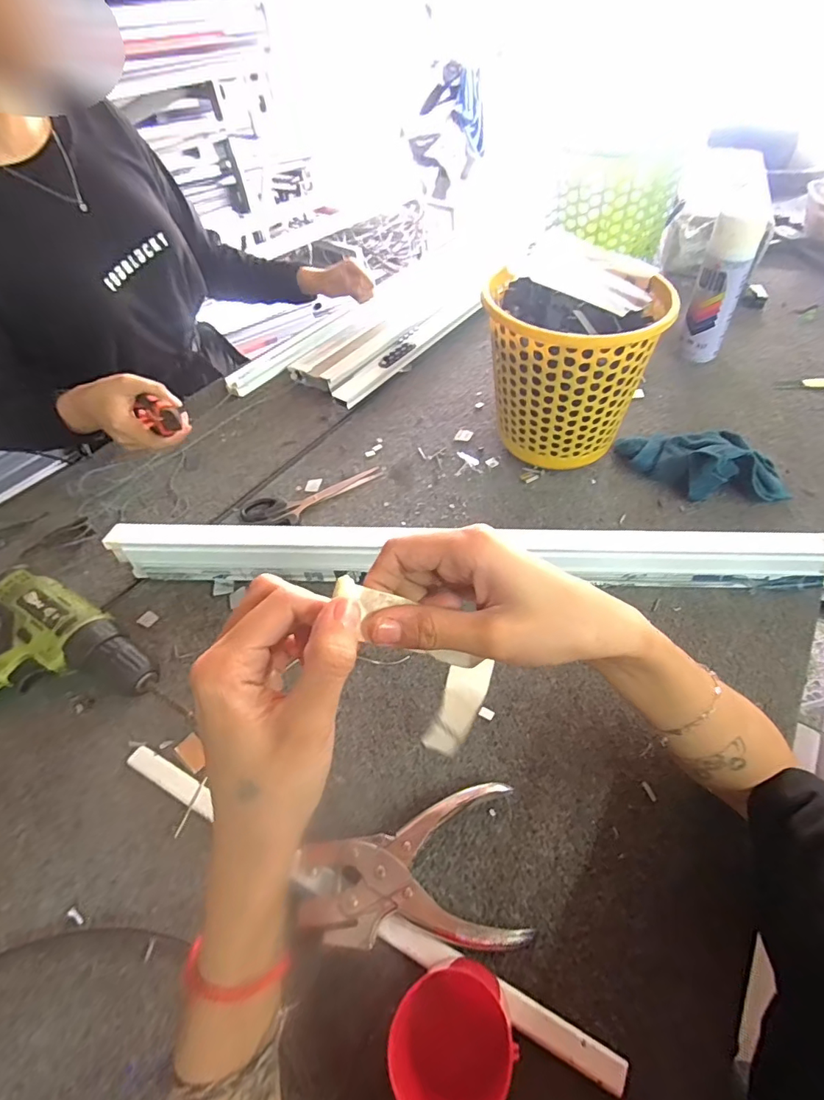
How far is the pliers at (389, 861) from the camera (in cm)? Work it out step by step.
Opposite edges: (298, 928), (530, 929)
Actual size across the view ~ 16.3 cm
Size in the image = sqrt((530 - 298)**2 + (929 - 928)**2) = 232 px
Focal length ~ 500 px
Distance from the camera = focal length * actual size / size in the image = 500 * 16.3 / 232 = 35.1 cm
